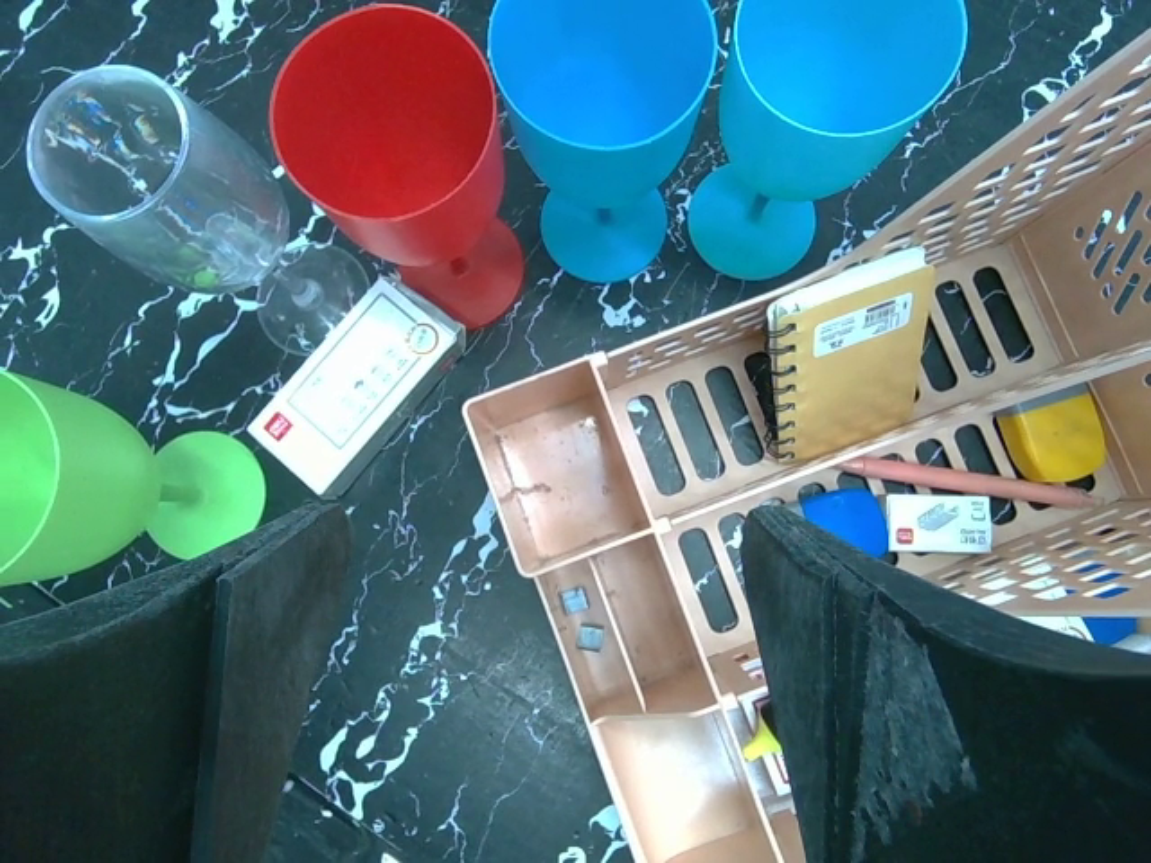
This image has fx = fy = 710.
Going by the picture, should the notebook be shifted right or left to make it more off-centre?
Right
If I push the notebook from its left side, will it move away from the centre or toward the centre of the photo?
Away from the centre
